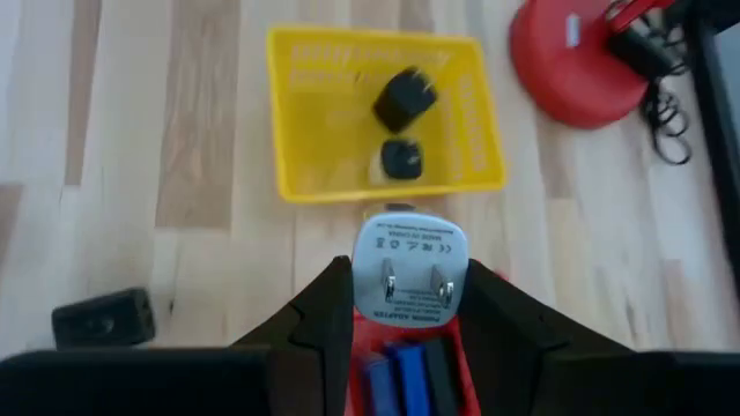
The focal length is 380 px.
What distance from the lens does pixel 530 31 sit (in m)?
0.340

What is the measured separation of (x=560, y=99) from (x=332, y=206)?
0.230 m

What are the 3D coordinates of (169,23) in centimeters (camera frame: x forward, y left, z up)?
(26.8, 14.4, 13.5)

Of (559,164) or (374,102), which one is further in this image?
(559,164)

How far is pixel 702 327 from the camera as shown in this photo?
1.183 feet

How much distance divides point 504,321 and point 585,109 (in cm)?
33.8

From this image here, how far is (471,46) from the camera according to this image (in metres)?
0.271

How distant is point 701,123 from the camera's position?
41.9cm

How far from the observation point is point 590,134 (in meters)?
0.366

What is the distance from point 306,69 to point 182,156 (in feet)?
0.341

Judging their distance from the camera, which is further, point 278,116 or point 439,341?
point 439,341

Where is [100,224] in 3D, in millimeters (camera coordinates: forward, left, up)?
(231, 167, -8)

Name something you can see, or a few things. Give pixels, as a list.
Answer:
- yellow tray [289, 116]

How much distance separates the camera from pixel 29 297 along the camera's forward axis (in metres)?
0.214

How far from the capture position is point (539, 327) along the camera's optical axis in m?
0.066

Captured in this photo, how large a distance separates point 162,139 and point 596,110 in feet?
1.188

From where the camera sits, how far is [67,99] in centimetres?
23.9

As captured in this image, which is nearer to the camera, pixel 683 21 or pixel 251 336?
pixel 251 336
